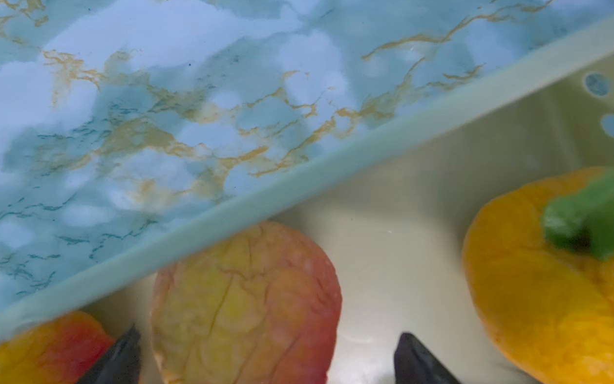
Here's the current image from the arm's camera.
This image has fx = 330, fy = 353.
[INFO] line length the surface at (x=52, y=362) to the surface at (x=579, y=257): 0.161 m
[INFO] the surface at (x=159, y=173) depth from viewpoint: 0.135 m
[INFO] the surface at (x=208, y=135) depth estimate: 0.135 m
[INFO] depth to the surface at (x=52, y=362): 0.100 m
[INFO] camera-to-surface at (x=179, y=332) distance: 0.094 m
